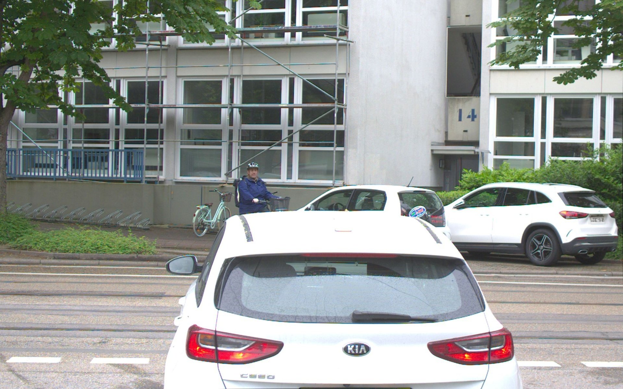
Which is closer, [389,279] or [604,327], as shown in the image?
[389,279]

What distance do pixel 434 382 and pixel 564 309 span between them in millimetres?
9047

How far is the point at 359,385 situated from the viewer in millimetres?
4902

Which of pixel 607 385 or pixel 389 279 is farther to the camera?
pixel 607 385

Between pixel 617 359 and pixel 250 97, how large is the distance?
837 inches

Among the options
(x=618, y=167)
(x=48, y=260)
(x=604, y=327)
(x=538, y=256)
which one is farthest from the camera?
(x=618, y=167)

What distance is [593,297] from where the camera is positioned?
50.0 ft

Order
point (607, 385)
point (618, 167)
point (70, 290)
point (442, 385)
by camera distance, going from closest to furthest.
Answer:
point (442, 385), point (607, 385), point (70, 290), point (618, 167)

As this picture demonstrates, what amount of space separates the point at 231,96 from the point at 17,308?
856 inches

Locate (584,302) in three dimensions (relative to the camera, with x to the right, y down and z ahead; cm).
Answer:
(359, 146, 1450)

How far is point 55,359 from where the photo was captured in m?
9.60

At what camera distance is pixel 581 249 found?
811 inches

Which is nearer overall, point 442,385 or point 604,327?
point 442,385

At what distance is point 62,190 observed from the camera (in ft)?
102

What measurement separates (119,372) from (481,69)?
3173 cm

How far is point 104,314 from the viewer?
39.8 feet

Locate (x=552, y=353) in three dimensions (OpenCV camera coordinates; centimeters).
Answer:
(225, 150, 1030)

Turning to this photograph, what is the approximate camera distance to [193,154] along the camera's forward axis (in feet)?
103

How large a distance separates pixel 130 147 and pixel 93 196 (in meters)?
2.19

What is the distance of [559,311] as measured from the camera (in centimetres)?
1346

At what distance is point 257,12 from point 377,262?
25642 mm

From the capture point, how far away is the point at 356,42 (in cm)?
2922

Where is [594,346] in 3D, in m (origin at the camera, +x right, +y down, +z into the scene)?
(2.78, 1.51, 10.82)
